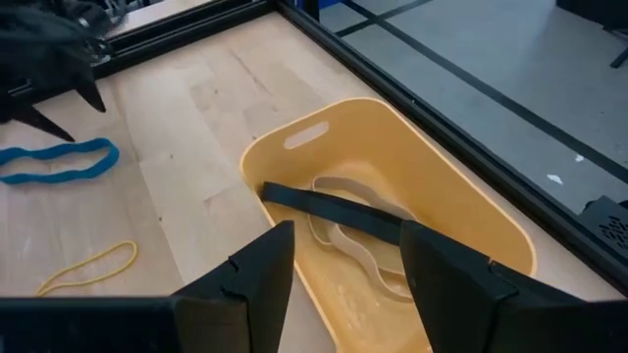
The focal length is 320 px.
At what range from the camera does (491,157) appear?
1.039 feet

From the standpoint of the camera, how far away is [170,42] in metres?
0.505

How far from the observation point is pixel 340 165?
0.336 metres

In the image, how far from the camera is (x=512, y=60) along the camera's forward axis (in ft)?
5.772

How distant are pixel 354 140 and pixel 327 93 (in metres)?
0.128

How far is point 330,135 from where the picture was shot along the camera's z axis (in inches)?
12.08

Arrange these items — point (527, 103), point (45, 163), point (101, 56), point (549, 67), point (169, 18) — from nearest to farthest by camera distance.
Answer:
point (45, 163) < point (101, 56) < point (169, 18) < point (527, 103) < point (549, 67)

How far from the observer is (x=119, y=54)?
0.486 meters

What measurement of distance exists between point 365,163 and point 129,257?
0.822 ft

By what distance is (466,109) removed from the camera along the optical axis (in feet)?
5.153

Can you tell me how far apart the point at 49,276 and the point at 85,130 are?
0.200 meters

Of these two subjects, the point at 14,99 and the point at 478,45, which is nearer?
the point at 14,99

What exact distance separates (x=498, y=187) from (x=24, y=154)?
54.8 centimetres

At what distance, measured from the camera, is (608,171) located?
4.251ft

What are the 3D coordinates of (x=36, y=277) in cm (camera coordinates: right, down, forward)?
(-26.3, 9.3, 29.7)

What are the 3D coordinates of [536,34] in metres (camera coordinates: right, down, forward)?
(1.311, -0.860, 1.877)

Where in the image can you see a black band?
[334, 208]

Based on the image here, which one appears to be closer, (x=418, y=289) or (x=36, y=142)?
(x=418, y=289)
